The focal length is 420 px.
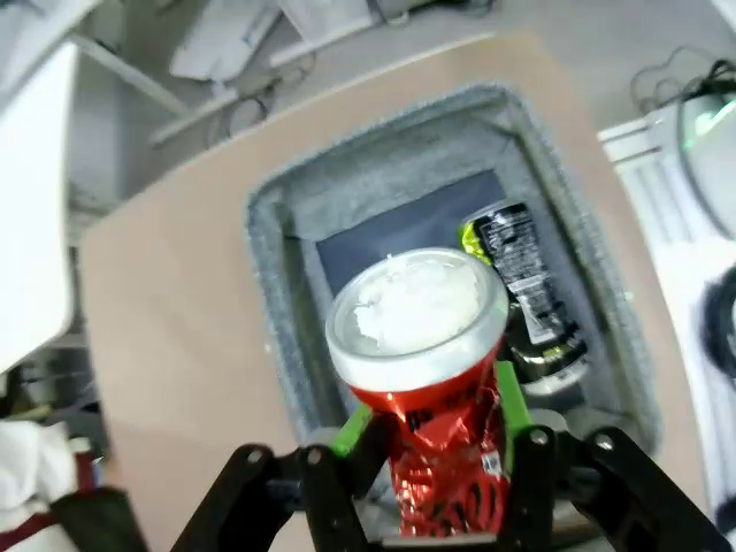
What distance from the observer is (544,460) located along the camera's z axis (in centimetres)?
8.5

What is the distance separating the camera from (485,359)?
0.372ft

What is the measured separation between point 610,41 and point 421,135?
1.122m

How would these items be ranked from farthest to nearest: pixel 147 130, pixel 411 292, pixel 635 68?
pixel 147 130
pixel 635 68
pixel 411 292

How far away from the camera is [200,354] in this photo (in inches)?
15.17

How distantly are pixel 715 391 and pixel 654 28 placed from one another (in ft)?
3.861

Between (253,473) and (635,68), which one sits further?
(635,68)

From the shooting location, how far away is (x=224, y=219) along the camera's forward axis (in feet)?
1.300

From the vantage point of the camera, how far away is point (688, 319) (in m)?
0.382

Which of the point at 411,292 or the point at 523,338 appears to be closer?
the point at 411,292

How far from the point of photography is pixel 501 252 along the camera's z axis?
27.7cm

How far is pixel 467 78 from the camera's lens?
1.147 ft

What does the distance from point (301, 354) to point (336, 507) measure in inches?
8.95

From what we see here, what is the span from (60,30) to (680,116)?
1.139 meters

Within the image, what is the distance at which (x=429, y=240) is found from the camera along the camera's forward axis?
33.5 cm

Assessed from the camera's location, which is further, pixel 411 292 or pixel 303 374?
pixel 303 374

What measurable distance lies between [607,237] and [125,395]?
0.509 m

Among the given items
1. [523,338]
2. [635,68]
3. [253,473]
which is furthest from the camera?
[635,68]

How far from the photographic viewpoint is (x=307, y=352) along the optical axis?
12.60 inches

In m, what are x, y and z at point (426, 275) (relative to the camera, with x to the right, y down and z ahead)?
(0.017, -0.002, 0.124)

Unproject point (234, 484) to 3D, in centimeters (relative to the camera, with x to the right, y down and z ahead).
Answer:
(-3.3, 4.9, 9.0)

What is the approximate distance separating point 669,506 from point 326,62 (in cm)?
134.8

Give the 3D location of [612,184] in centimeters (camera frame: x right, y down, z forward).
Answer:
(20.6, -8.2, 30.4)
